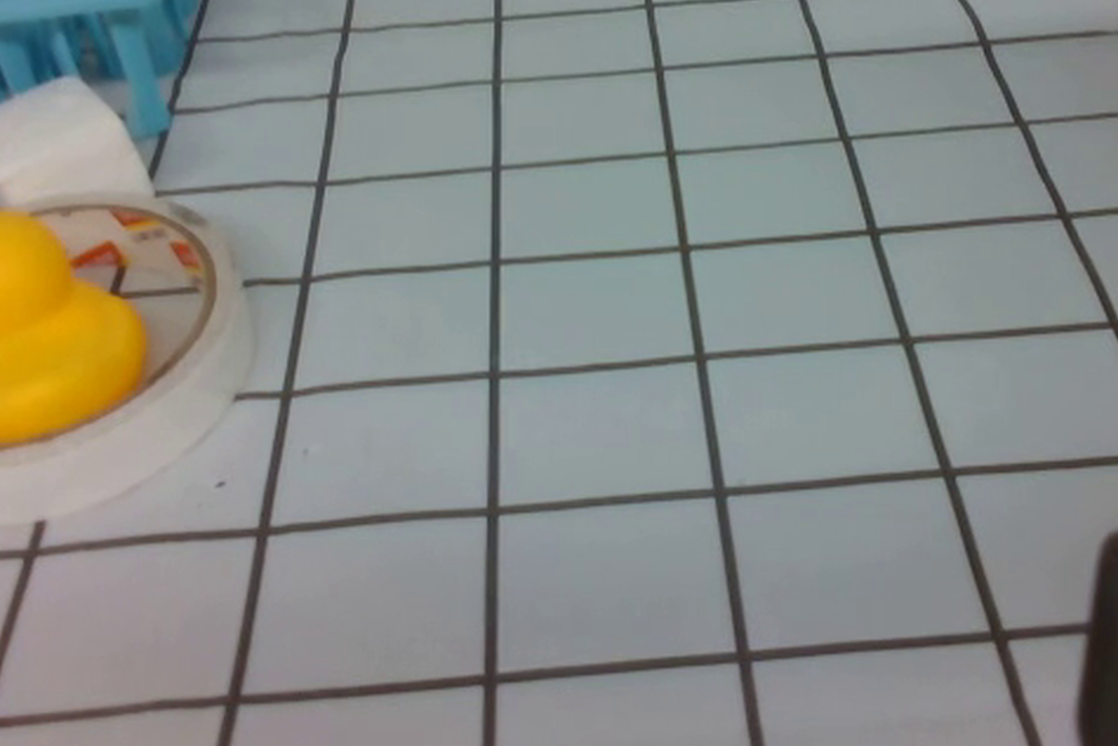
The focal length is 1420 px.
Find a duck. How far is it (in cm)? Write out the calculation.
Location: (43, 349)
Opposite edges: (33, 438), (42, 222)
Apparent size = sqrt((42 - 33)**2 + (438 - 222)**2) = 216 px
Actual size ~ 4.7 cm
Depth = focal length * actual size / apparent size = 1420 * 4.7 / 216 = 30.9 cm
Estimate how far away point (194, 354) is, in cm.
30.8
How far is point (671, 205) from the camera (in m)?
0.36
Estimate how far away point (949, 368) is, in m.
0.32
